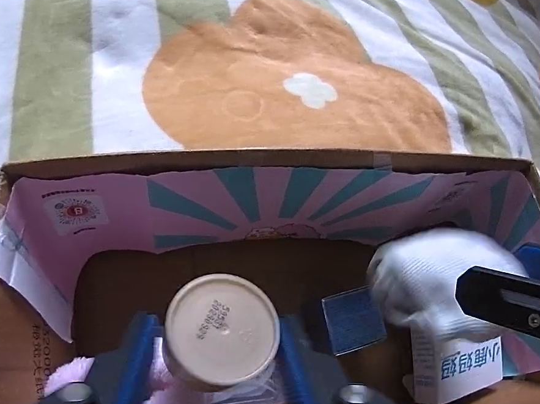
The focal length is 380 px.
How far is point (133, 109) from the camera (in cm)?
29.1
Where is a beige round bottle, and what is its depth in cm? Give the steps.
Location: (222, 328)
Endpoints: (221, 273), (221, 389)
Size in the image = 389 - 273 = 116 px
True size: about 3.3 cm
Distance from the camera = focal length * true size / size in the image = 380 * 3.3 / 116 = 10.8 cm
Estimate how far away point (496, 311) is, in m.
0.106
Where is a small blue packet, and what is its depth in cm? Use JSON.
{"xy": [350, 319], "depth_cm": 20.4}
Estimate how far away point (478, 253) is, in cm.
14.1
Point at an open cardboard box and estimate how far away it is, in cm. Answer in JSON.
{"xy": [265, 163], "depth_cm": 16.4}
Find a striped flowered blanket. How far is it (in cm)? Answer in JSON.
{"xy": [155, 37], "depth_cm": 32.5}
